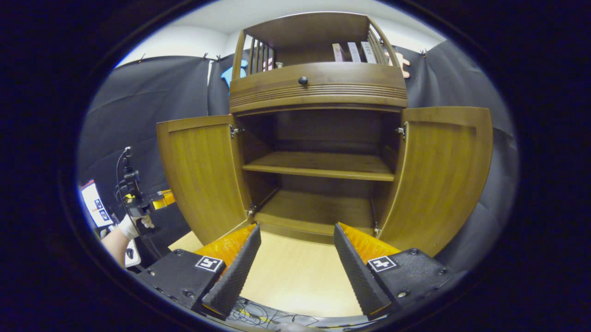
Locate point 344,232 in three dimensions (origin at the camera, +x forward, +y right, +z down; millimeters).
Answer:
(123, 45, 67)

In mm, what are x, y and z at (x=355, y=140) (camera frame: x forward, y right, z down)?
(715, 309, -176)

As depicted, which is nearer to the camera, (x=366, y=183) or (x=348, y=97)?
(x=348, y=97)

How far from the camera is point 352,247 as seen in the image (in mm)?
96

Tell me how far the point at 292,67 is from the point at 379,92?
0.265 meters

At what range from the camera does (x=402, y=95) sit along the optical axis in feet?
0.874

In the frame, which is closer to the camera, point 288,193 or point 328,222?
point 328,222

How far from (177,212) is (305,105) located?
1399mm

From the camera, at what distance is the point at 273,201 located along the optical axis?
0.793 meters

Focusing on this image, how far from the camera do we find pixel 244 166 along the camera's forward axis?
1.860 ft

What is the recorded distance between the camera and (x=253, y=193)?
2.179 ft

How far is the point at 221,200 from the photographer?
0.496m

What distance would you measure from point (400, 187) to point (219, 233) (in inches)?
26.07

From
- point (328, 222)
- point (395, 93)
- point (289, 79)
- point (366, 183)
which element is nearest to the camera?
point (395, 93)

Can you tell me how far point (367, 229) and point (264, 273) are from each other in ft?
1.461

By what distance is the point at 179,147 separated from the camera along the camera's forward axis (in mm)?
323

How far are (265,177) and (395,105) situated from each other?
68.1 centimetres

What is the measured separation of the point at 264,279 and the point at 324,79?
73.8cm

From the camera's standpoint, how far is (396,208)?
1.106ft

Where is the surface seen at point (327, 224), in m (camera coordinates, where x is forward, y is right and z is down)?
(0.579, 0.129, 0.265)

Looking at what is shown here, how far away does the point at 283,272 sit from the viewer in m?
0.402

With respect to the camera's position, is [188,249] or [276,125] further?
[276,125]

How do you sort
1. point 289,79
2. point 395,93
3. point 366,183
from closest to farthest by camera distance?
point 395,93, point 289,79, point 366,183
